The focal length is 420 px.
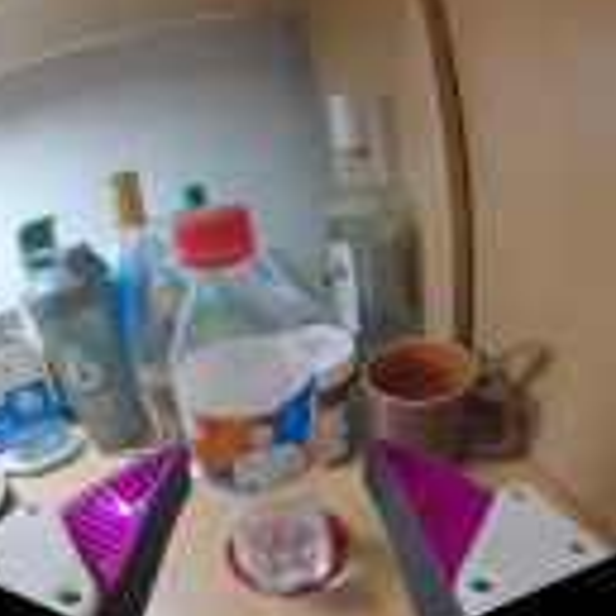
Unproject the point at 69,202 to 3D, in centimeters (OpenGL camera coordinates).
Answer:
(-37.3, 16.2, -56.4)

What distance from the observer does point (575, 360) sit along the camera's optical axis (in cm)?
26.7

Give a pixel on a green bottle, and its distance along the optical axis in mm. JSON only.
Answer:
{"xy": [83, 336], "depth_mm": 351}

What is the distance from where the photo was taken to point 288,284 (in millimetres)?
455

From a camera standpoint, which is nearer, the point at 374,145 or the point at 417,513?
the point at 417,513

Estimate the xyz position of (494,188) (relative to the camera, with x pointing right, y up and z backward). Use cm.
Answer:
(15.5, 9.5, -30.9)

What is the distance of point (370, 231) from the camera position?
390 millimetres

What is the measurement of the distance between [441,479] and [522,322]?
0.254 meters

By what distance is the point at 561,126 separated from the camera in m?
0.220

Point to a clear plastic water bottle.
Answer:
[255, 398]

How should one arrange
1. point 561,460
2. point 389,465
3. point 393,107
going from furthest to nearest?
point 393,107, point 561,460, point 389,465

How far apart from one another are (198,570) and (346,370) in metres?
0.209

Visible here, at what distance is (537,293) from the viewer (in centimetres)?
29.5

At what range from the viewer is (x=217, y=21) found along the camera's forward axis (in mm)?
523

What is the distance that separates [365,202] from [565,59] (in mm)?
236

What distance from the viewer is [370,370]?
37.1 centimetres

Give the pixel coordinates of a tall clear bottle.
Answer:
(370, 250)

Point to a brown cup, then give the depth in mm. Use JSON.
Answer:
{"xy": [422, 389], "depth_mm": 411}

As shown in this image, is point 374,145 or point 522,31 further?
point 374,145

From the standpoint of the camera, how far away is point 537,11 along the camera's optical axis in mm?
189

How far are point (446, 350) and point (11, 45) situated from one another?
0.570m
